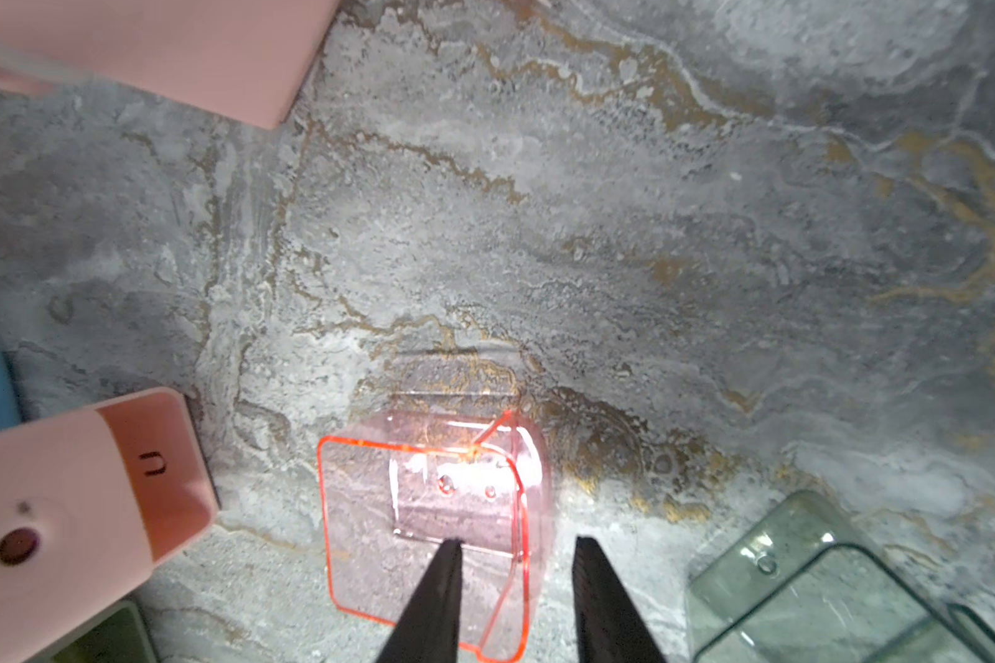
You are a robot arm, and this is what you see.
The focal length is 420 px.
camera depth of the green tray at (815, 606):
11.8 centimetres
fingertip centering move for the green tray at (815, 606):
right 8.2 centimetres and down 3.1 centimetres
